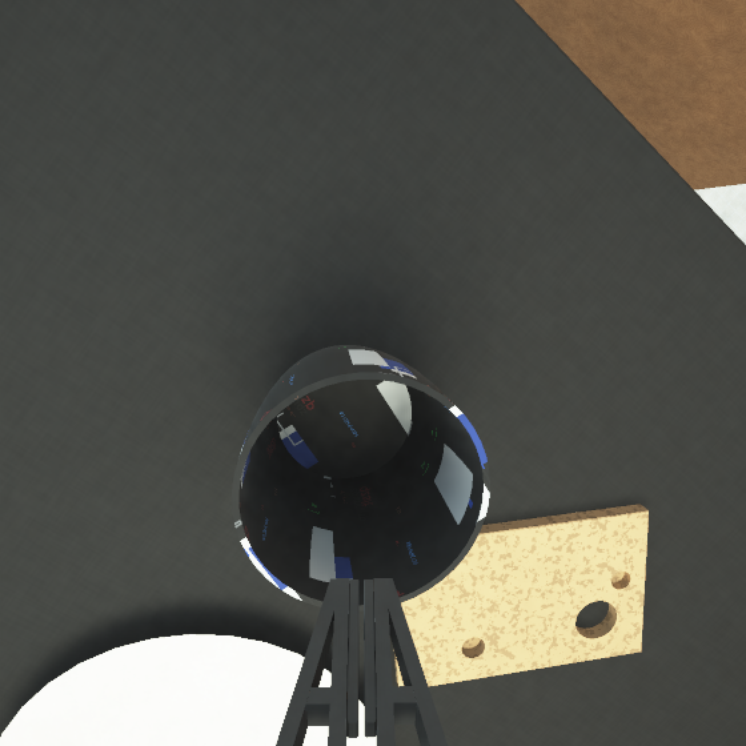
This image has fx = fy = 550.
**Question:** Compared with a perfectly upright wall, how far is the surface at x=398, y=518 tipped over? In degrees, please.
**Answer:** roughly 5°

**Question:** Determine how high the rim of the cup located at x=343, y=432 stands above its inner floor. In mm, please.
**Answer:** roughly 84 millimeters

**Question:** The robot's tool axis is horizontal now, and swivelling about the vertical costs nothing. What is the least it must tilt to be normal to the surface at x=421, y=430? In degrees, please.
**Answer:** roughly 9°

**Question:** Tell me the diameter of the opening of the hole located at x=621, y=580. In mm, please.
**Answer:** roughly 11 millimeters

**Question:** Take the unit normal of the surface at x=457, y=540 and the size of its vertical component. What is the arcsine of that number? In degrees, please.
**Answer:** roughly 1°

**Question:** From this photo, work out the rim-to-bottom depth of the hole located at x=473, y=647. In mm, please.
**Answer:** roughly 7 millimeters

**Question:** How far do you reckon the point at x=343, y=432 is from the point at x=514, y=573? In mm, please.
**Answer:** roughly 118 millimeters

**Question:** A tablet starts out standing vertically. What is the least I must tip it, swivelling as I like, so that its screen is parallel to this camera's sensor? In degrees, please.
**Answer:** roughly 75°

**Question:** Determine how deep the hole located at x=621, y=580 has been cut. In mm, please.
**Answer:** roughly 6 millimeters

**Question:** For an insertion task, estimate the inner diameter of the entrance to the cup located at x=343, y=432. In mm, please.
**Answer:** roughly 79 millimeters

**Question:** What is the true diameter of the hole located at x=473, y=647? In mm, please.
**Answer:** roughly 13 millimeters

